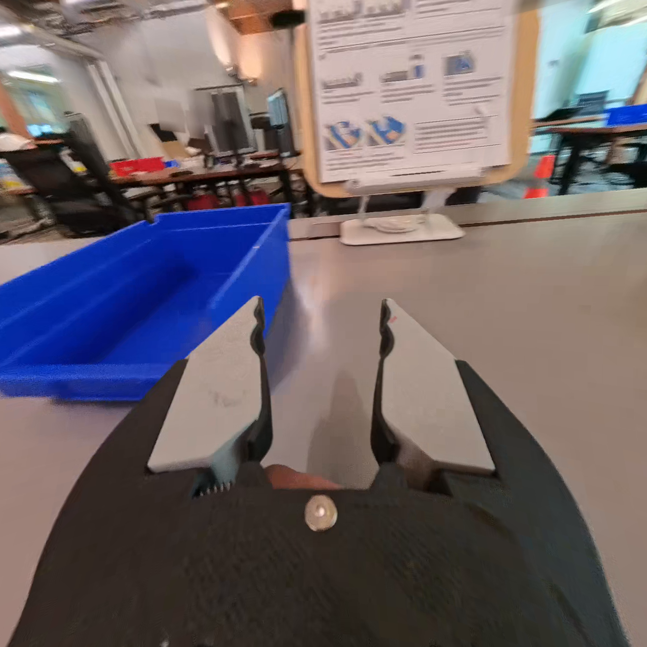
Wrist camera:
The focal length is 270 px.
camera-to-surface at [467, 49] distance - 14.9 inches.
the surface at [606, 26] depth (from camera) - 172.4 inches.
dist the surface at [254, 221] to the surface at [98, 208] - 101.4 inches.
